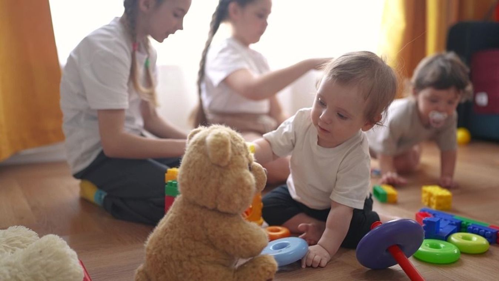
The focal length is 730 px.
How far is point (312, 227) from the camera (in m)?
1.48
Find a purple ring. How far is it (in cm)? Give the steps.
Location: (388, 238)
Endpoints: (356, 258), (422, 227)
Size in the image = sqrt((422 - 356)^2 + (258 - 227)^2) = 73 px
Physical size: about 12.8 cm
Depth = focal length * physical size / size in the image = 730 * 12.8 / 73 = 128.0 cm
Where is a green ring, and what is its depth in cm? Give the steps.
Location: (437, 252)
Endpoints: (416, 250), (460, 253)
Size in the image = sqrt((460 - 416)^2 + (253 - 250)^2) = 44 px
Physical size: about 8.4 cm
Depth = focal length * physical size / size in the image = 730 * 8.4 / 44 = 139.4 cm
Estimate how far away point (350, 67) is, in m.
1.36
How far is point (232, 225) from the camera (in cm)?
113.9
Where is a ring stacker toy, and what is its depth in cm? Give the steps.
Location: (286, 250)
Endpoints: (261, 253), (308, 247)
Size in the image = sqrt((308 - 261)^2 + (253 - 247)^2) = 47 px
Physical size: about 8.6 cm
Depth = focal length * physical size / size in the image = 730 * 8.6 / 47 = 133.6 cm
